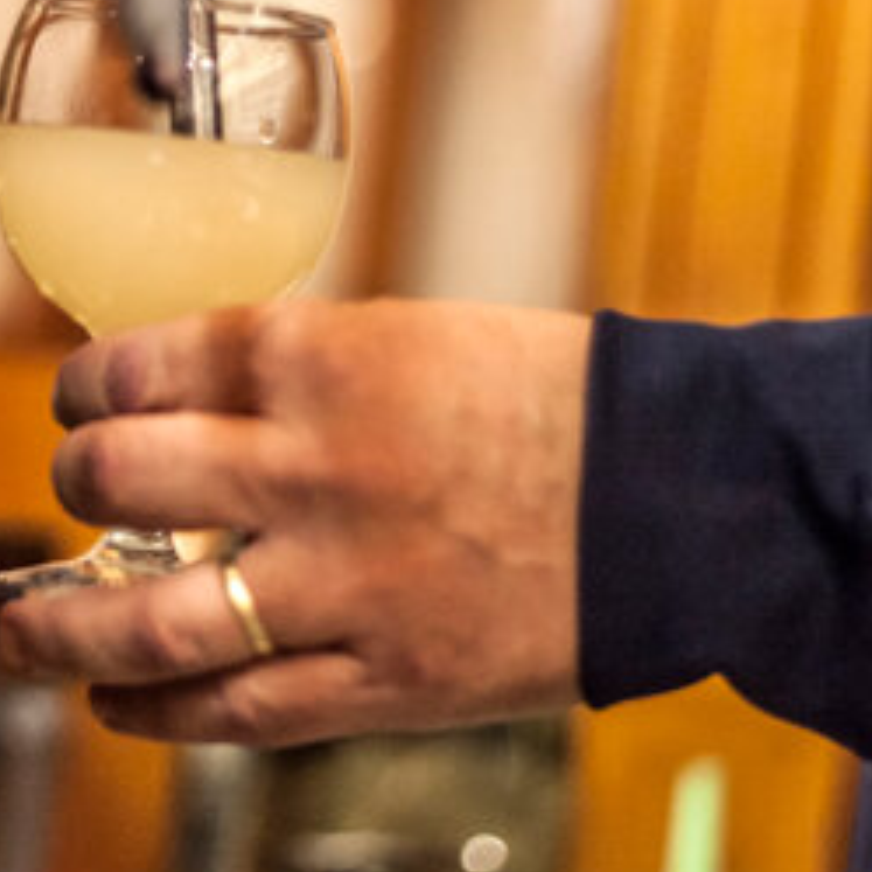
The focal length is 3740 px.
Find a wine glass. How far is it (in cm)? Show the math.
Location: (159, 183)
Endpoints: (68, 583), (208, 1)
Span in pixels = sqrt((208 - 68)^2 + (583 - 1)^2) = 599 px
Physical span: about 14.7 cm
Distance from the camera = focal length * physical span / span in pixels = 3740 * 14.7 / 599 = 91.8 cm
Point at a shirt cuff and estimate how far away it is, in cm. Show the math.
Location: (730, 506)
Endpoints: (709, 674), (751, 327)
Span in pixels = sqrt((751 - 709)^2 + (674 - 327)^2) = 350 px
Physical span: about 7.8 cm
Distance from the camera = focal length * physical span / span in pixels = 3740 * 7.8 / 350 = 83.3 cm
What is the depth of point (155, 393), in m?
0.82
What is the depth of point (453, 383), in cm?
80.9
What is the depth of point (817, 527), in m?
0.83
